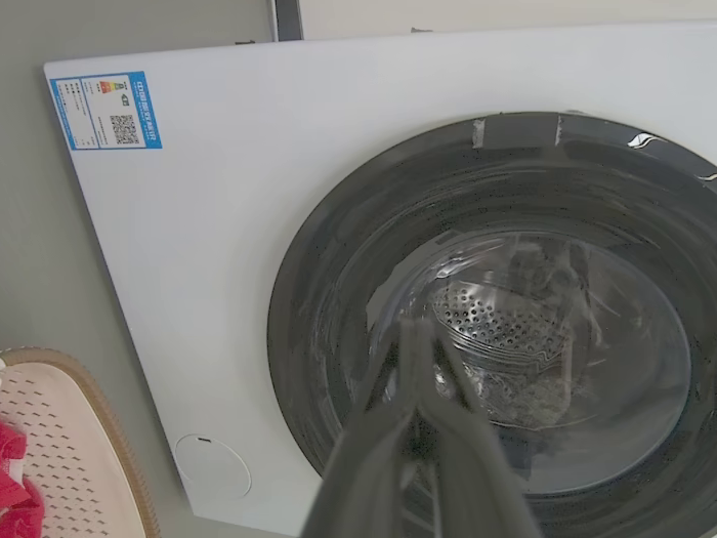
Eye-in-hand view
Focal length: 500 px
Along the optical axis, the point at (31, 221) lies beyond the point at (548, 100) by fourteen centimetres.
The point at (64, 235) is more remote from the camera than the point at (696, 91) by nineteen centimetres.
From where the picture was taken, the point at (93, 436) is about thirty-eight centimetres away.
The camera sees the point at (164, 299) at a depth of forty-eight centimetres.
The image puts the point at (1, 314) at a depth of forty-four centimetres.
